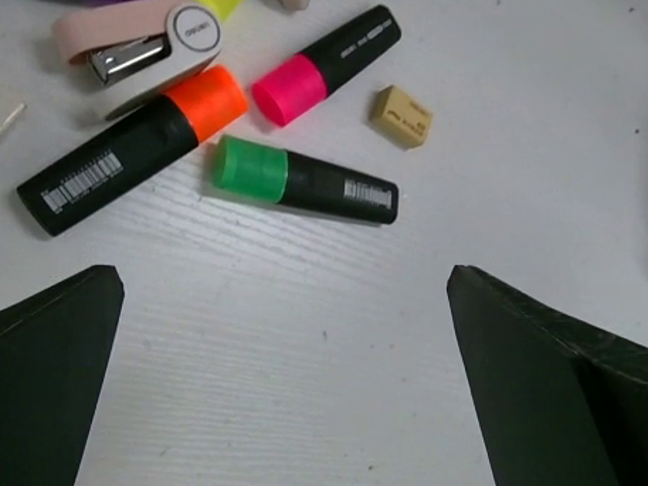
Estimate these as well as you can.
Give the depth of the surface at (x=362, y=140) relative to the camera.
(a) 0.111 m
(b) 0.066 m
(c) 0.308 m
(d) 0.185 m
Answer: c
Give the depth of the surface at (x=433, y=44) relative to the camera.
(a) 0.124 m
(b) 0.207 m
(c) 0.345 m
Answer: c
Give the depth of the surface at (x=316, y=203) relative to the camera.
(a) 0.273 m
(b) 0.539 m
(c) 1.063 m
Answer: a
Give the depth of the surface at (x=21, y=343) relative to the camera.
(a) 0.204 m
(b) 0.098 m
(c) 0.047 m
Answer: b
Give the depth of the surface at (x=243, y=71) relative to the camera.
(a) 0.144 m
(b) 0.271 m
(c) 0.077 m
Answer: b
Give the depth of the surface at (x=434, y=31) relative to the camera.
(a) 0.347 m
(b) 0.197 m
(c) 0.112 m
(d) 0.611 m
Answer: a
